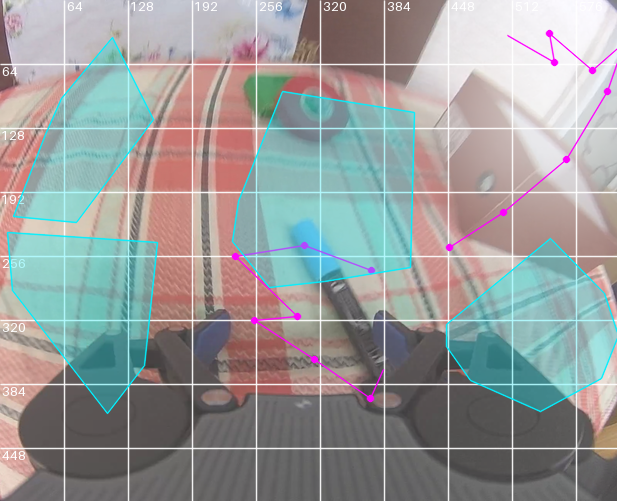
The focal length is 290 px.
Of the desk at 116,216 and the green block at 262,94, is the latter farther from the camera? yes
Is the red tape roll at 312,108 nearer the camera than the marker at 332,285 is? no
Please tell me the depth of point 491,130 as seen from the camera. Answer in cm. 20.8 cm.
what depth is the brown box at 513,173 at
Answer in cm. Looks like 17.8 cm.
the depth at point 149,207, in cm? It's 17.1 cm away.
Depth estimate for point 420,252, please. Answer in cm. Roughly 21.0 cm.
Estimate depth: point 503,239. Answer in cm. Roughly 22.7 cm from the viewpoint.
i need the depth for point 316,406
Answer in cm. 5.8 cm or so.
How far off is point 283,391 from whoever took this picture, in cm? Around 13.5 cm.
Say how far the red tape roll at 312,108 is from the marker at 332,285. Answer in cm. It's about 16.7 cm.
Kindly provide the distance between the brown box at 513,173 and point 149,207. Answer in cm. Somewhere around 27.2 cm.
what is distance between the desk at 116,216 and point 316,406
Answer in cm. About 17.2 cm, straight-line.
